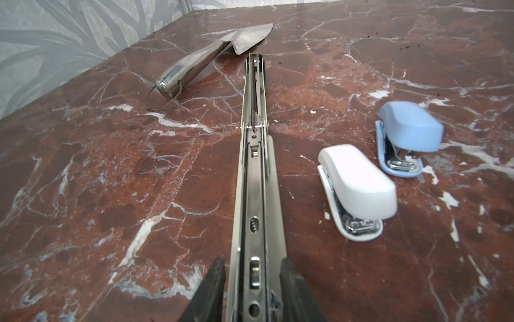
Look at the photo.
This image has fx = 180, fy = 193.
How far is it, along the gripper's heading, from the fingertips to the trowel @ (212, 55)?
269 mm

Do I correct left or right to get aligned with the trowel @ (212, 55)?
left

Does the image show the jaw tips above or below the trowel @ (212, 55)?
below

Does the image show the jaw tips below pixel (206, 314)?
no

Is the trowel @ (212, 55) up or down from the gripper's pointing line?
up

